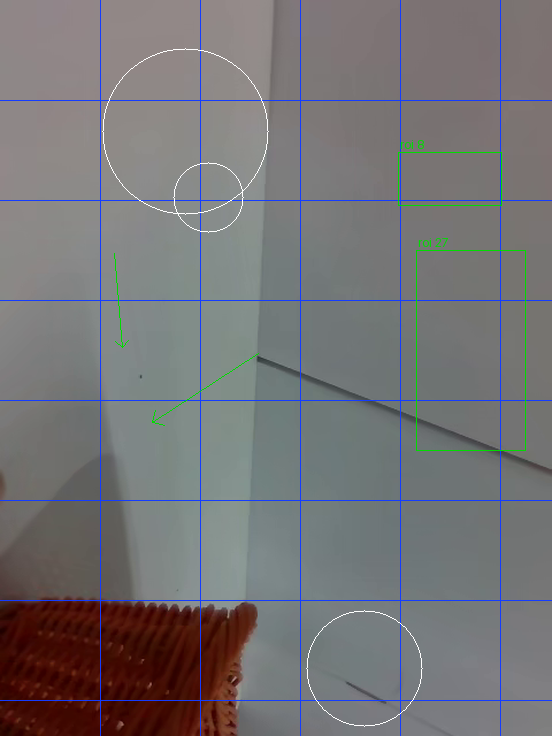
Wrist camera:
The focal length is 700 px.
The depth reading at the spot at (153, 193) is 36.3cm.
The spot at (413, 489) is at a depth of 54.5cm.
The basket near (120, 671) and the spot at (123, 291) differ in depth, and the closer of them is the basket near (120, 671).
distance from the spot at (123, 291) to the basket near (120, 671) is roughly 18.1cm
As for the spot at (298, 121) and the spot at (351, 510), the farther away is the spot at (351, 510).
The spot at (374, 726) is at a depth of 75.3cm.
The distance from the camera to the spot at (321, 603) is 68.9cm.
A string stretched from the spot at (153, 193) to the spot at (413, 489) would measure 31.2cm.
